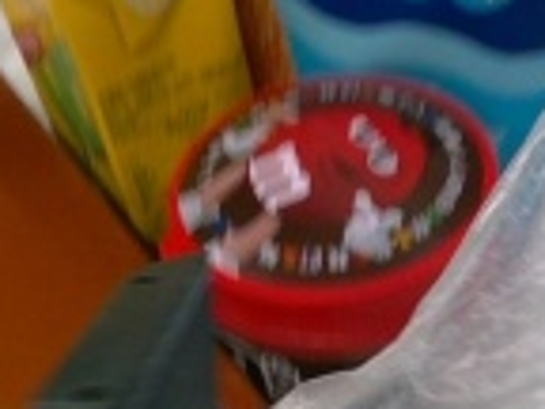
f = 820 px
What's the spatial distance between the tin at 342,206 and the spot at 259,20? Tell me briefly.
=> approx 7 centimeters
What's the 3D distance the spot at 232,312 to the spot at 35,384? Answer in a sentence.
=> That's roughly 4 centimeters.
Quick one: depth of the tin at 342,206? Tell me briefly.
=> Roughly 15 centimeters from the viewpoint.
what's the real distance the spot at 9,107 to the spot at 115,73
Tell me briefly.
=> About 6 centimeters, straight-line.
